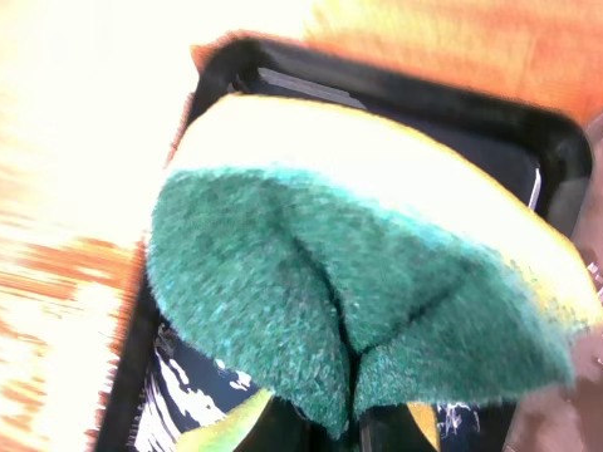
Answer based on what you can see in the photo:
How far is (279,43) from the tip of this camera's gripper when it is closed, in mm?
150

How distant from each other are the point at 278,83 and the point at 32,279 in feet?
0.61

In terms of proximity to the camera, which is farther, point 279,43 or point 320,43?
point 320,43

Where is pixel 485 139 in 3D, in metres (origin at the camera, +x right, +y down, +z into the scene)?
(0.095, -0.044, 0.202)

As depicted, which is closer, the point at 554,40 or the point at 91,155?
the point at 554,40

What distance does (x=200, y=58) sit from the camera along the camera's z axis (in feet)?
0.78

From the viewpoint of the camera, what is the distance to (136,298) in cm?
20.3

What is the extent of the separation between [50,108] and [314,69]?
164 millimetres

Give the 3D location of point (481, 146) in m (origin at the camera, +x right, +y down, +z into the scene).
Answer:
(0.093, -0.041, 0.202)

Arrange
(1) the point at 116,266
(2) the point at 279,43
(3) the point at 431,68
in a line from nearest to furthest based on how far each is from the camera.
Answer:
(2) the point at 279,43 → (3) the point at 431,68 → (1) the point at 116,266

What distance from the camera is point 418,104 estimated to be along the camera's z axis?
7.65 inches

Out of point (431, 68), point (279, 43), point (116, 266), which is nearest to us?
point (279, 43)

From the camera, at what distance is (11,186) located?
0.26 meters

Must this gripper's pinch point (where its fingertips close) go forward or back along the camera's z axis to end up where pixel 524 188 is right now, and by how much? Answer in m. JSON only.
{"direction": "forward", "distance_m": 0.103}

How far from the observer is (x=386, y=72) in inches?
7.01

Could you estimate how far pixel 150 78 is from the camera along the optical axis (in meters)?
0.24

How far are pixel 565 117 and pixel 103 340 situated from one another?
0.875ft

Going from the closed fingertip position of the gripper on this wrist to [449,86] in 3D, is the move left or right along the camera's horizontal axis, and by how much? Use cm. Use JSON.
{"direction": "right", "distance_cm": 5.6}

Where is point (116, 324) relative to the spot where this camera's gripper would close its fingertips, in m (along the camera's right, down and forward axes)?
(-0.115, 0.023, 0.152)

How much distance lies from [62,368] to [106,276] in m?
0.06

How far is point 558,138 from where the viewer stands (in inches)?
6.75

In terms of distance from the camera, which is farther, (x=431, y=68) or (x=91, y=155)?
(x=91, y=155)

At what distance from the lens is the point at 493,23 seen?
0.21 m

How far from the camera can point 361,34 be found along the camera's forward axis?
220mm

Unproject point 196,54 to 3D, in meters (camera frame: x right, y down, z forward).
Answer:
(-0.059, -0.098, 0.238)

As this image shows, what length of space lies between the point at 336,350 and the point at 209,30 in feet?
0.73

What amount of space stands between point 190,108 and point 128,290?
4.54 inches
